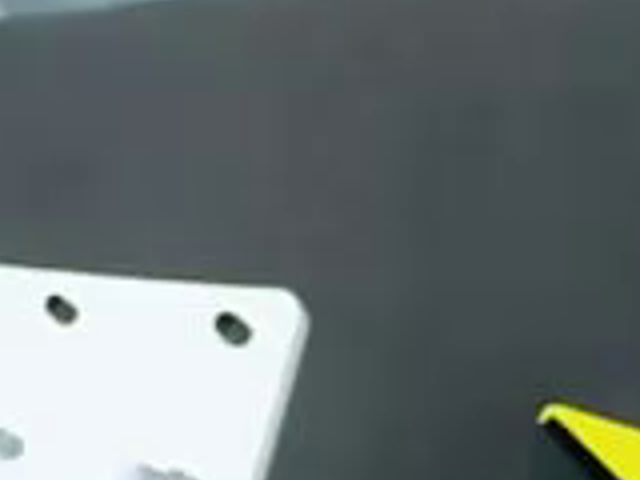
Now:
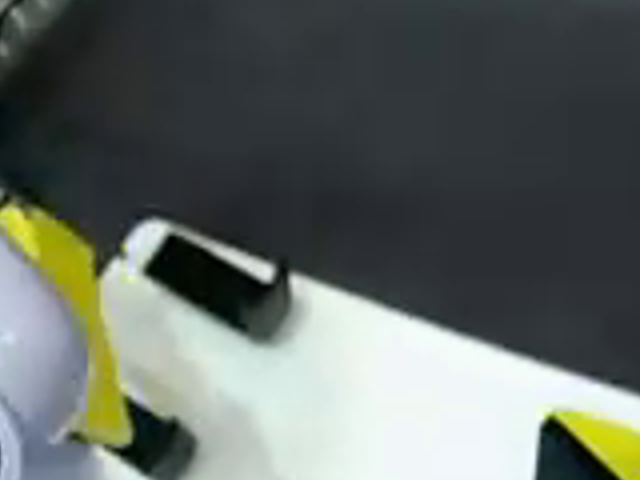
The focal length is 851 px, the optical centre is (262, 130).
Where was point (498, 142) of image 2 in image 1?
[35, 138]
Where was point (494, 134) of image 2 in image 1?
[34, 133]
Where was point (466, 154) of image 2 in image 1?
[15, 151]
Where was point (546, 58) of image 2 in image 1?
[73, 73]
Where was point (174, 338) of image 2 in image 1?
out of view
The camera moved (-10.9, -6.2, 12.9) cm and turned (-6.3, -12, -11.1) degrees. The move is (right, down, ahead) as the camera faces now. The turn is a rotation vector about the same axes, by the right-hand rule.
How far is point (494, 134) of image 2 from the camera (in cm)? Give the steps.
Match in image 1: (34, 133)
Lens distortion: too large to triangulate
Depth ≈ 31.5 cm
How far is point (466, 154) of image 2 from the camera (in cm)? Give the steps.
Match in image 1: (15, 151)
Lens distortion: too large to triangulate
Depth ≈ 31.4 cm
